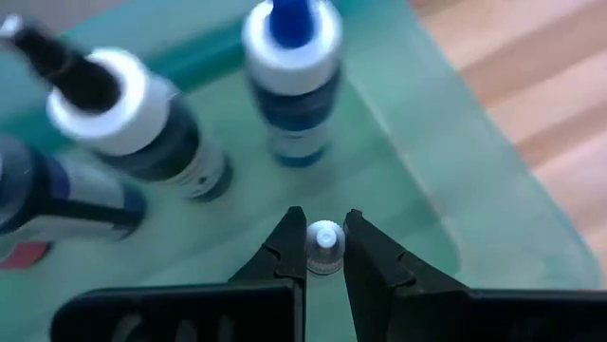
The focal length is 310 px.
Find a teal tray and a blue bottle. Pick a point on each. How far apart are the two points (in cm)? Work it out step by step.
Teal tray: pixel (422, 166), depth ≈ 17.8 cm
Blue bottle: pixel (291, 29), depth ≈ 8.2 cm
Gap in the image plane ≈ 8.0 cm
Depth gap = 17.8 − 8.2 = 9.6 cm
Straight-line distance = √(gap in the image plane² + depth gap²) = √(8.0² + 9.6²) = 12.5 cm
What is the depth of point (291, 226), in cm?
8.9
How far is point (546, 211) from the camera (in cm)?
17.3
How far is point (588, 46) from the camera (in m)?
0.198
